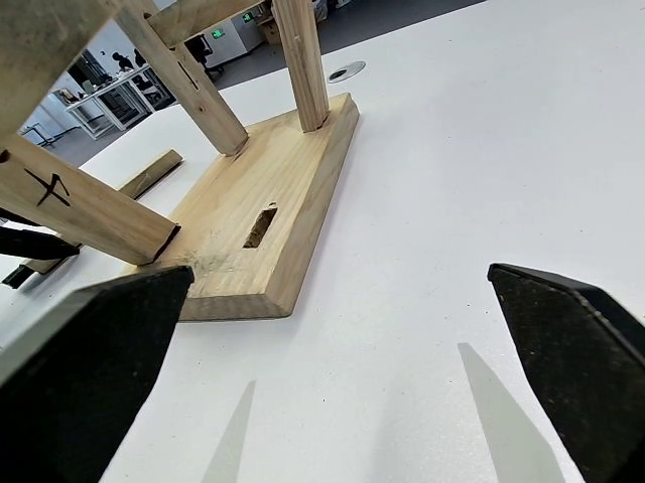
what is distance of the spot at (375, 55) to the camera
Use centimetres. 40.9
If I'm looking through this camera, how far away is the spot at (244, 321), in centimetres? 18.2
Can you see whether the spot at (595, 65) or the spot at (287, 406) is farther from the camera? spot at (595, 65)
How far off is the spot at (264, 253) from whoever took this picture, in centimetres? 17.5
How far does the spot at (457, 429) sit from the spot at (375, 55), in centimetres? 44.5
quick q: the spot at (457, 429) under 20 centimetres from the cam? yes
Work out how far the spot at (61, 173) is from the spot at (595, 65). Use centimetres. 34.9
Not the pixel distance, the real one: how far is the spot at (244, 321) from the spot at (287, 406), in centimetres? 6.2
